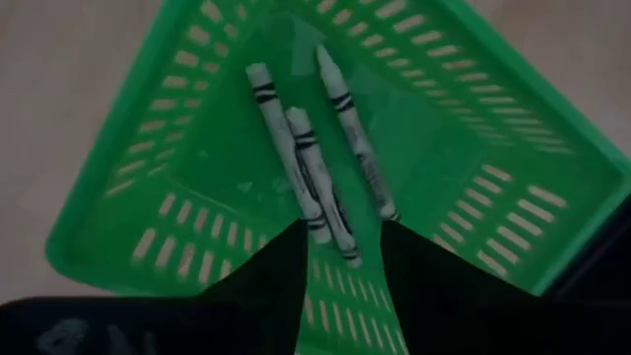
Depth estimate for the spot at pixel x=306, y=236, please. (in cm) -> 9.4 cm
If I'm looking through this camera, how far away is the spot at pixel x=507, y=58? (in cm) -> 8.5 cm
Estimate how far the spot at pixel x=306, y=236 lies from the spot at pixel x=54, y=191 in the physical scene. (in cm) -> 11.0 cm
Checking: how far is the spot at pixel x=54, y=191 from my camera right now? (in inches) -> 5.0 in
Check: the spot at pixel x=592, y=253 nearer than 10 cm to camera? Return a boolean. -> false
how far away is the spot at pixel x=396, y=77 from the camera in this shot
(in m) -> 0.134 m
